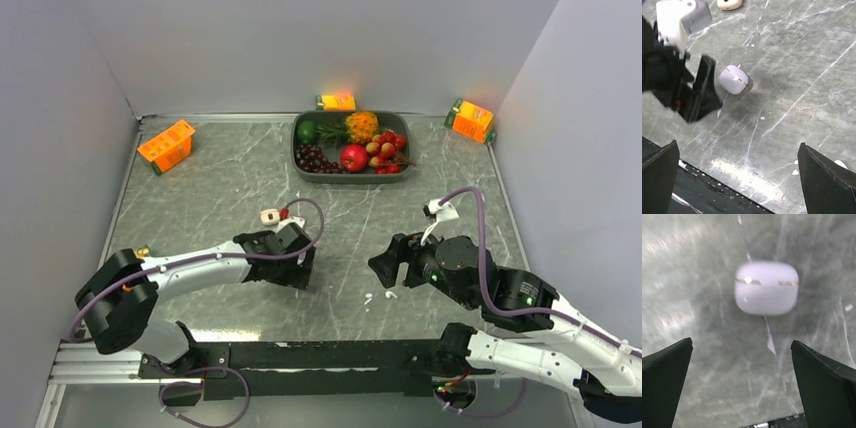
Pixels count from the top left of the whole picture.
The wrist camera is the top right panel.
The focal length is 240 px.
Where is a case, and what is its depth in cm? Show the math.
Position in the image: (733, 79)
Opposite edges: (725, 89), (741, 70)
Size in the image = sqrt((741 - 725)^2 + (89 - 70)^2) = 25 px
Real size ≈ 4.8 cm
Depth = focal length * real size / size in the image = 240 * 4.8 / 25 = 46.1 cm
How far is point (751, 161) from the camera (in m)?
0.410
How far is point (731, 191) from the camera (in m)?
0.414
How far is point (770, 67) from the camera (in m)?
0.428
